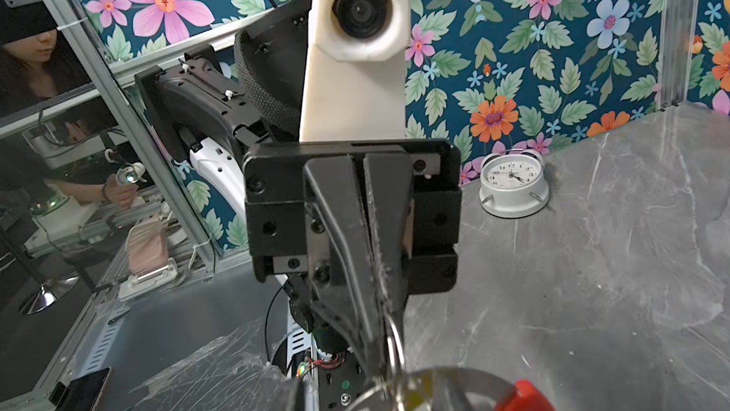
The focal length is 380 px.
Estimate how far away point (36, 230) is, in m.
1.088
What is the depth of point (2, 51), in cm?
66.8
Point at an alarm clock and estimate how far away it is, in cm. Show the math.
Pixel: (514, 194)
Endpoints: (506, 152), (519, 217)
Apparent span = sqrt((519 - 506)**2 + (217 - 152)**2) = 66 px
Real span ~ 12.0 cm
Depth = focal length * real span / apparent span = 380 * 12.0 / 66 = 69.1 cm
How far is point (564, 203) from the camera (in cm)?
64.3
